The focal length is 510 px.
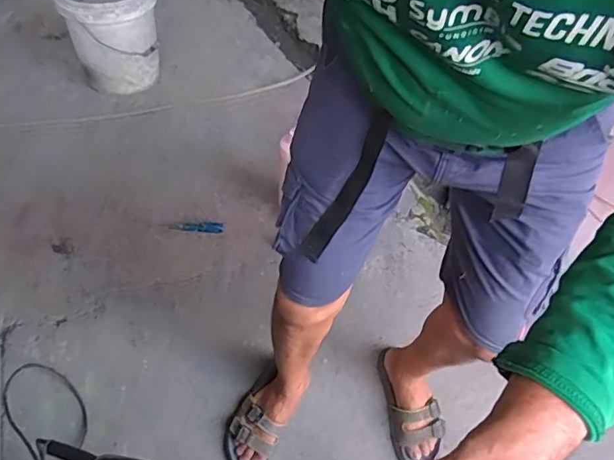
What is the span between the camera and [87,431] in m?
1.022

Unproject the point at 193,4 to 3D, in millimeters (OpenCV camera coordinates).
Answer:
(-482, -940, 2158)

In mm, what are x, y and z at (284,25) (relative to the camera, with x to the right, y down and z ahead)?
(-100, -808, 2069)

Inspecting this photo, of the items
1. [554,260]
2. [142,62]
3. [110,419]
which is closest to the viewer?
[554,260]

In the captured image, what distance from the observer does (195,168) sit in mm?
1482

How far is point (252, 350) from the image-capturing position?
1.172 m

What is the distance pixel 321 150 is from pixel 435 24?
32.2cm

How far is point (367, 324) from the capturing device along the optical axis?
1241 mm

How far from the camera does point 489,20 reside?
31.8 centimetres

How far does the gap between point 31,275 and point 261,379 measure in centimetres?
62.5

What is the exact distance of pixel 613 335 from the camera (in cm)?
31.6

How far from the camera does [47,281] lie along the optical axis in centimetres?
119.8

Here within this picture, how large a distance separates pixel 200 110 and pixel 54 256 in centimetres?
67.0

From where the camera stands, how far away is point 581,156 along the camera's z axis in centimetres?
61.2

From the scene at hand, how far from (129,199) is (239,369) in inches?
23.28

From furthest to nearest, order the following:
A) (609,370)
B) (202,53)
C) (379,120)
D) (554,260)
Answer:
(202,53), (554,260), (379,120), (609,370)

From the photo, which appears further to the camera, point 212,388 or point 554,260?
point 212,388

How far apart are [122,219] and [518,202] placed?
1062mm

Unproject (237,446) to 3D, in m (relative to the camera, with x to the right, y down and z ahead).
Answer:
(-0.152, 0.463, 1.046)

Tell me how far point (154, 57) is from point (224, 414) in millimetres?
1187

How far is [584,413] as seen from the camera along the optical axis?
0.994 feet

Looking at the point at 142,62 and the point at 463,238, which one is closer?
the point at 463,238

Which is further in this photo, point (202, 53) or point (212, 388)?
point (202, 53)
